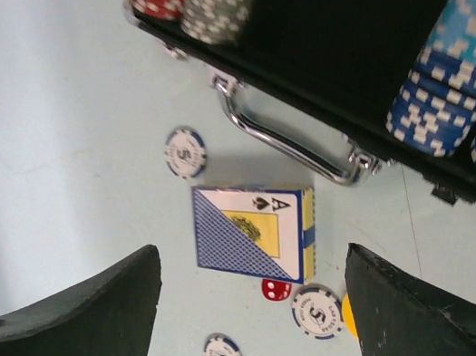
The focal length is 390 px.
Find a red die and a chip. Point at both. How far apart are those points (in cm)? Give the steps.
Red die: pixel (275, 289), depth: about 28.5 cm
Chip: pixel (318, 316), depth: about 28.6 cm
Difference across the image: about 3.8 cm
Depth difference = 28.6 - 28.5 = 0.1 cm
Total distance = sqrt(difference across the image^2 + depth difference^2) = sqrt(3.8^2 + 0.1^2) = 3.8 cm
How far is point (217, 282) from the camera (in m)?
0.33
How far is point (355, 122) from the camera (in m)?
0.21
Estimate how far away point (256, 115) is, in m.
0.28
